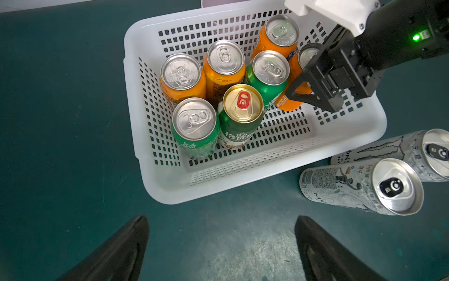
**Which is closest to the gripper fingers — the white perforated plastic basket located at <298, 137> or the dark green-and-white can located at <195, 122>?**
the dark green-and-white can

**What's the fingertip-to-target distance if the target is the silver-white can located at <379, 185>? A rough figure will do.**
0.18 m

